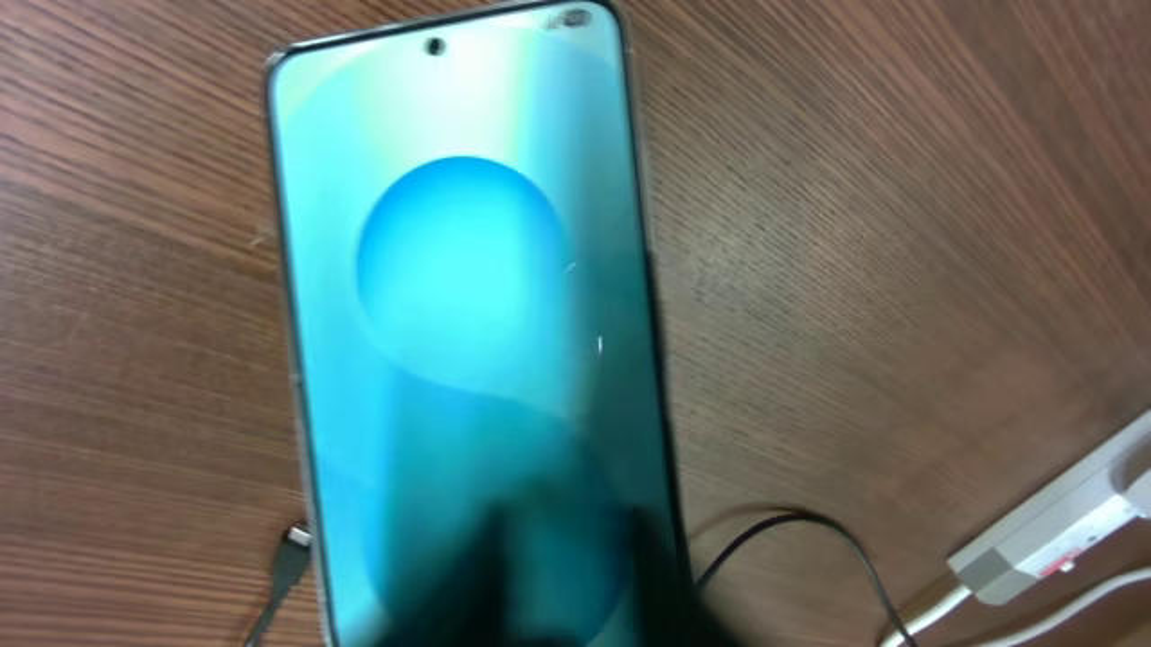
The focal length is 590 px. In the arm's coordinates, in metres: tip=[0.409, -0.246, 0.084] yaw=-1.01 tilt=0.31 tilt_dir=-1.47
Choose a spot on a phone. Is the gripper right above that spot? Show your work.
Phone: pixel (473, 322)
Spot straight below the gripper: (559, 494)
Error right in the image ≈ -0.010 m
Error up in the image ≈ 0.025 m
Image right, in the arm's axes = (cos(yaw), sin(yaw)) = (cos(-1.01), sin(-1.01)) = (0.532, -0.847)
Image up, in the arm's axes = (-sin(yaw), cos(yaw)) = (0.847, 0.532)
Move = error right × image right + error up × image up = -0.010 × (0.532, -0.847) + 0.025 × (0.847, 0.532) = (0.016, 0.022) m
New position = tip + move = (0.409, -0.246) + (0.016, 0.022) = (0.425, -0.224) m
Distance to move = √(0.016² + 0.022²) = 0.027 m
Lined up (within 0.02 m)? 0.027 ≥ 0.02, so no
